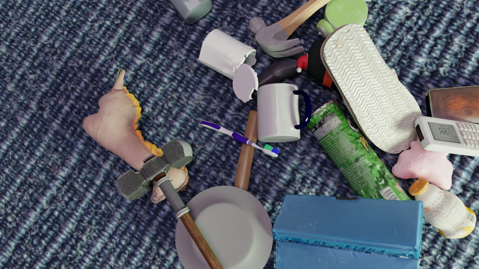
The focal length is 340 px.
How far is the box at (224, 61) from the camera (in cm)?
66.9
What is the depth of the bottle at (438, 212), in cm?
57.4
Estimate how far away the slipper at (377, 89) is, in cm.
59.0
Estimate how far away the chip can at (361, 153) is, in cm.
61.4
